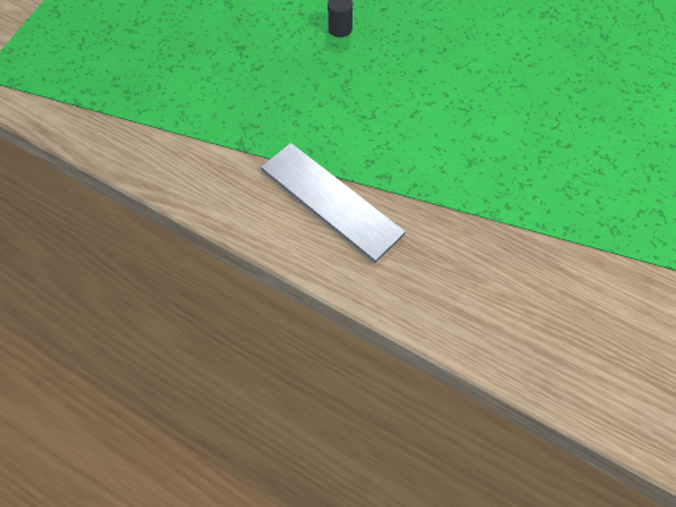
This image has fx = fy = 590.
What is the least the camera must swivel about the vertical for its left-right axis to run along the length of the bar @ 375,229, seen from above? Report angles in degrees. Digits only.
43
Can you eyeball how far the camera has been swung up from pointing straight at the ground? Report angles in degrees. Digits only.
29
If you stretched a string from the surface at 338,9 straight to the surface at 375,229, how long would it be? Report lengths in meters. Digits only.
0.193
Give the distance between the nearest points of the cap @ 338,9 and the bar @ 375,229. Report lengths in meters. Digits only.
0.120
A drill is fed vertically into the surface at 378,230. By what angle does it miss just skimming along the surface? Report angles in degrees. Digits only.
90
